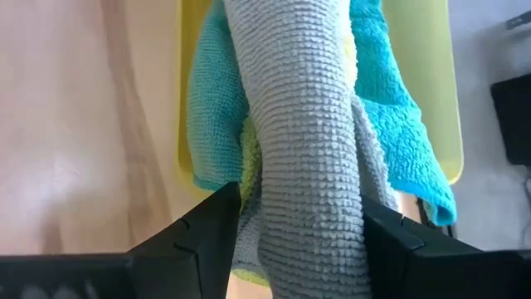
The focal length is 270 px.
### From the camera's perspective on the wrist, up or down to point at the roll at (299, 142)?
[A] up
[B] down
A

